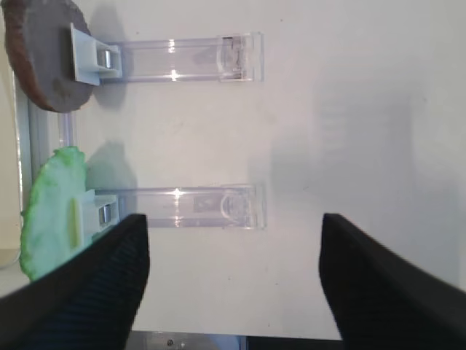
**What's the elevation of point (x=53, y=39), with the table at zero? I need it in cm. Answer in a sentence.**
It's 6.6 cm up.

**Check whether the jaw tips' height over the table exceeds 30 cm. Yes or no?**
No

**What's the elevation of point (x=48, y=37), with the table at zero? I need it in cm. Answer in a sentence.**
It's 7.2 cm up.

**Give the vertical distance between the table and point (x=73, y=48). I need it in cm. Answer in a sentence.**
It's 5.0 cm up.

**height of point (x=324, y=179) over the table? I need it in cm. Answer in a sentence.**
Its height is 0.0 cm.

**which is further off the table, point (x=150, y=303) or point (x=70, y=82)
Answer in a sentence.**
It's point (x=70, y=82).

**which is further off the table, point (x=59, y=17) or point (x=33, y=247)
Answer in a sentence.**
It's point (x=33, y=247).

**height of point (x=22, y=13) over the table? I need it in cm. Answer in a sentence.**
Its height is 9.4 cm.

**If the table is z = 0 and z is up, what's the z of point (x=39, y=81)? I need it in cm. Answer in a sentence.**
Its height is 8.3 cm.

